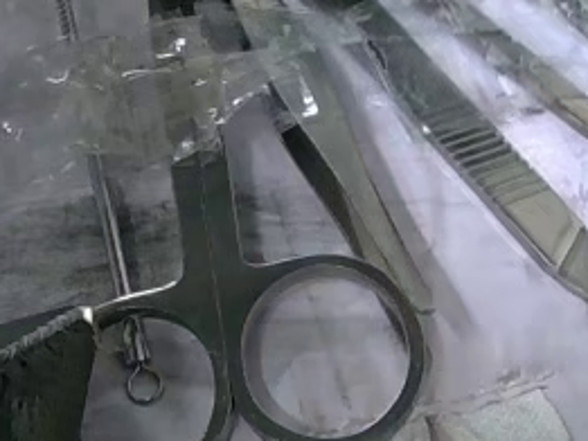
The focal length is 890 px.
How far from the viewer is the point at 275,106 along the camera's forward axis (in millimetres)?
130

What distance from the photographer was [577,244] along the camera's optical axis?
10.9 cm

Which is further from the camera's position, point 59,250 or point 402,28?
point 402,28

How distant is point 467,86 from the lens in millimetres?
133

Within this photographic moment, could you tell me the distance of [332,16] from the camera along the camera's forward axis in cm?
14.8

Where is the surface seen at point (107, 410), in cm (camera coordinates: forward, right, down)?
(9.6, -2.0, 2.1)

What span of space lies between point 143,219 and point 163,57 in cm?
3.4

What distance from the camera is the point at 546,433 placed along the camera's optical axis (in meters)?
0.090

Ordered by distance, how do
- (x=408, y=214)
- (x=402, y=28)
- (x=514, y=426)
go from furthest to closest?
(x=402, y=28), (x=408, y=214), (x=514, y=426)

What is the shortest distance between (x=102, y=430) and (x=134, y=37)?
0.071 metres

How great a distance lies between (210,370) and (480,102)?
0.059m

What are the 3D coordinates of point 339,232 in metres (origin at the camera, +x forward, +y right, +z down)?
(0.115, 0.006, 0.002)

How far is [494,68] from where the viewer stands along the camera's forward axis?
0.136 metres

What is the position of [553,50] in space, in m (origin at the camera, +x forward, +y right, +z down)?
(0.139, 0.041, -0.027)

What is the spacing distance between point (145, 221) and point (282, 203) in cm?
1.8

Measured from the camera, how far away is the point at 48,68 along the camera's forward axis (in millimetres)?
138

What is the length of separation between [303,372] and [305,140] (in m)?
0.038

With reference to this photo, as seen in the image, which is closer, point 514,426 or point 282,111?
point 514,426

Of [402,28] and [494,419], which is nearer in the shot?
[494,419]

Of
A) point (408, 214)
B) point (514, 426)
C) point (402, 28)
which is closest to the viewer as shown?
point (514, 426)

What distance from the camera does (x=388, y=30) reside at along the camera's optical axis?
144mm

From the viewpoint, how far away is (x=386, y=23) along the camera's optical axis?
0.478 ft

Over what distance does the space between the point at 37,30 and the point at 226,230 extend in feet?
0.191
